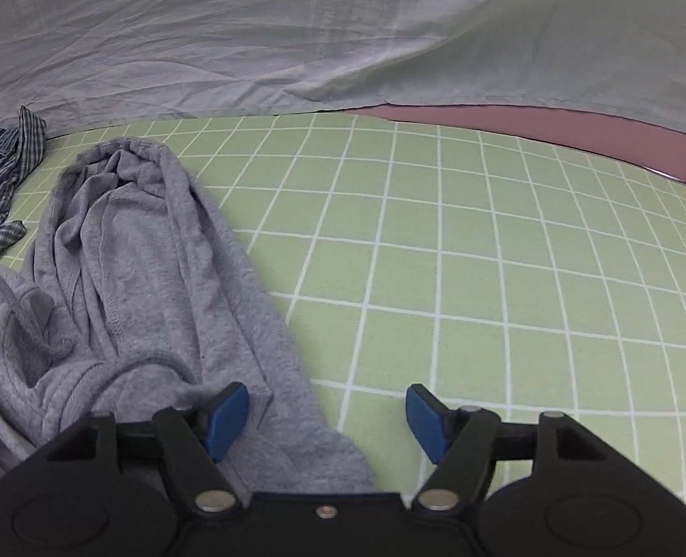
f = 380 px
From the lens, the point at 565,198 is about 25cm away.
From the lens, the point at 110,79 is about 36cm away.
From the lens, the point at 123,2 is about 29cm away.
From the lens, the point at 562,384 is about 16cm away.
